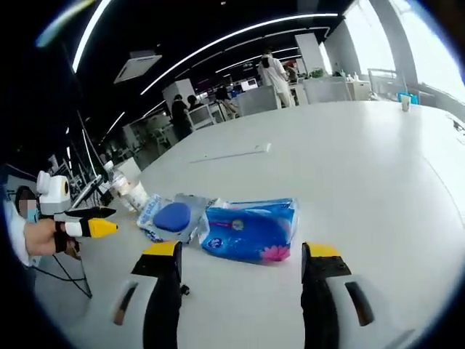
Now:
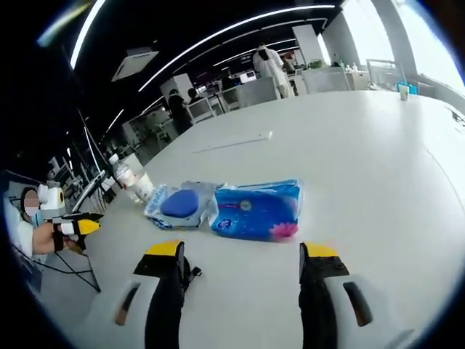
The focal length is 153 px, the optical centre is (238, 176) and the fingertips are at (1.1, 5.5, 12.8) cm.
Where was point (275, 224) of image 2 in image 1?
[267, 247]
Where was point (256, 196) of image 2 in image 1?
[248, 216]
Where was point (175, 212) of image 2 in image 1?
[167, 225]
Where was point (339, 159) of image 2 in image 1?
[338, 175]
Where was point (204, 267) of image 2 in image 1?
[193, 285]
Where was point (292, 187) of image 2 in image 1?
[286, 208]
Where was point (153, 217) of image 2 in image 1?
[145, 229]
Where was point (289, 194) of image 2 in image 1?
[283, 216]
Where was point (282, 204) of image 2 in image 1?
[275, 226]
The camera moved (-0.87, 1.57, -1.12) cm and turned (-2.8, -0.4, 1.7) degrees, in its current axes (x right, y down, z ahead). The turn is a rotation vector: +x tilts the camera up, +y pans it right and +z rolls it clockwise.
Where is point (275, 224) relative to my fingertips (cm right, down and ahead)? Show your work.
Same point in image 1: (267, 247)
Lens distortion: too large to triangulate
Depth ≈ 18.6 cm
Right of the camera ≈ 4.7 cm
Down from the camera ≈ 6.1 cm
From the fingertips = (right, down, depth) − fingertips = (4.7, 6.1, 18.6) − (1.1, 5.5, 12.8) = (3.6, 0.6, 5.8) cm
Between the fingers? no
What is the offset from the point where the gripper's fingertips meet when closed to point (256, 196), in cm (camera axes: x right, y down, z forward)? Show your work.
Same point in image 1: (248, 216)
Lens distortion: small
With the camera's turn undone = (248, 216) rotated by (2.8, 0.4, -1.7) degrees = (250, 208)
Disparity in y = 208 − 196 = 12 px
Pixels from centre = 208 − 176 = 32 px
Depth = (focal length × move down − pixels from centre × move ahead) / disparity = (153 × 1.57 − 32 × (-1.12)) / 12 = (240.21 − (-35.84)) / 12 = 276.05 / 12 = 23.0 cm
Right of the camera = (x − centre x) × depth / focal length = (256 − 238) × 23.0 / 153 = 2.7 cm
Down from the camera = (y − centre y) × depth / focal length = (196 − 176) × 23.0 / 153 = 3.0 cm
From the fingertips = (right, down, depth) − fingertips = (2.7, 3.0, 23.0) − (1.1, 5.5, 12.8) = (1.6, -2.5, 10.2) cm
Between the fingers? no
